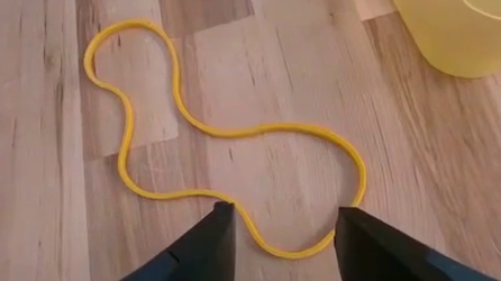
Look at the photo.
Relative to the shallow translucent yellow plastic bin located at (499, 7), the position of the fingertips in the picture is lower.
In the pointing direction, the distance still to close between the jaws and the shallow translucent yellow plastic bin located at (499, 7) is 0.3 inches.
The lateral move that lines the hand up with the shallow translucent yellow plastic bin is 2.1 inches right.
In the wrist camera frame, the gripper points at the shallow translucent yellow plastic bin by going up.
